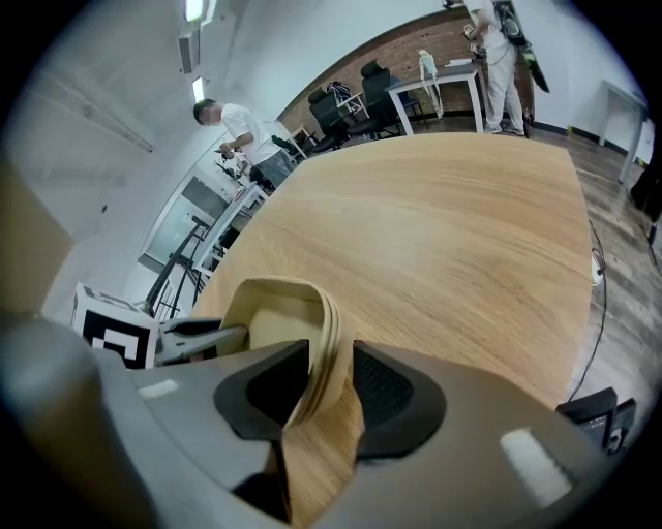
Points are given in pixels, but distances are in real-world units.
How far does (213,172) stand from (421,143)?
16.416 ft

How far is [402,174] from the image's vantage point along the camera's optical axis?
20.7cm

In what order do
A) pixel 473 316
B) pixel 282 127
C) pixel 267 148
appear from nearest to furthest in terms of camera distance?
pixel 473 316 → pixel 267 148 → pixel 282 127

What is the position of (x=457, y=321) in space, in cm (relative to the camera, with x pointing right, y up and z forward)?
(9.4, -4.4, 9.4)

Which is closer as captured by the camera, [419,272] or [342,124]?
[419,272]

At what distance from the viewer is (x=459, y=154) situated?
0.16m

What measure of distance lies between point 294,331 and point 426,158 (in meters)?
0.30

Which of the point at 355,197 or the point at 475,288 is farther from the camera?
the point at 355,197

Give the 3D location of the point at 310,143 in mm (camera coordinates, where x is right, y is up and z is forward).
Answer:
(-567, 3180, 3480)

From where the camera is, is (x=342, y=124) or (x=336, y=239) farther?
(x=342, y=124)

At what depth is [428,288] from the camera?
119 millimetres

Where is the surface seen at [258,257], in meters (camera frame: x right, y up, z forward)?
(-0.170, 0.014, 0.337)

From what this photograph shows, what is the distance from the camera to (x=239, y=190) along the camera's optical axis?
1577mm

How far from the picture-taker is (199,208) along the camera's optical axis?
3856mm

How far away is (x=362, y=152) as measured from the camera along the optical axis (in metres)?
0.32

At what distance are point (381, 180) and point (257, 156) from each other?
53.89 inches

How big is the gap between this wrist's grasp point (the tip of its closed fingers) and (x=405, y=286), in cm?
8.4

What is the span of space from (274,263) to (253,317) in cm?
12.0

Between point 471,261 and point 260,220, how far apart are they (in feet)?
1.76

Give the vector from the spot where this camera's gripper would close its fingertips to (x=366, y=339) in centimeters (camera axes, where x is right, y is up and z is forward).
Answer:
(3.7, -1.4, 2.1)

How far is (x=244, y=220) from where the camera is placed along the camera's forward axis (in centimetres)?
340.6

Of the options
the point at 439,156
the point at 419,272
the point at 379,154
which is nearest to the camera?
the point at 419,272

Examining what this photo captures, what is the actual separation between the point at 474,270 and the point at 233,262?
53.7 centimetres

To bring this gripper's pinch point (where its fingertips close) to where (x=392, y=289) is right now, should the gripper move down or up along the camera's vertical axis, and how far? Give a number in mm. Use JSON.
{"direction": "up", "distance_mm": 29}

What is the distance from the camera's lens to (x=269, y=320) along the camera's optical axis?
0.505 feet

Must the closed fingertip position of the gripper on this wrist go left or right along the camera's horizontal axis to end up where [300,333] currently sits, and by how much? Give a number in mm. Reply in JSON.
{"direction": "left", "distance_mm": 23}

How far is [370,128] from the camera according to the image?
4.345 feet
